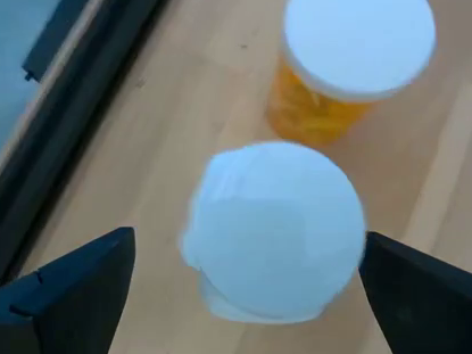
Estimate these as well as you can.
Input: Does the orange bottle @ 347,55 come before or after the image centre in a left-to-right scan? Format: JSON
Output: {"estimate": "after"}
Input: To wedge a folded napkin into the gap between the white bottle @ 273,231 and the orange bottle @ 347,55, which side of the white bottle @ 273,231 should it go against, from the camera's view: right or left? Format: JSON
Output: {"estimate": "right"}
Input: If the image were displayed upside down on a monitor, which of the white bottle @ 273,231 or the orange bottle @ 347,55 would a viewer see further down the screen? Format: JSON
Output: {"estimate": "the orange bottle"}
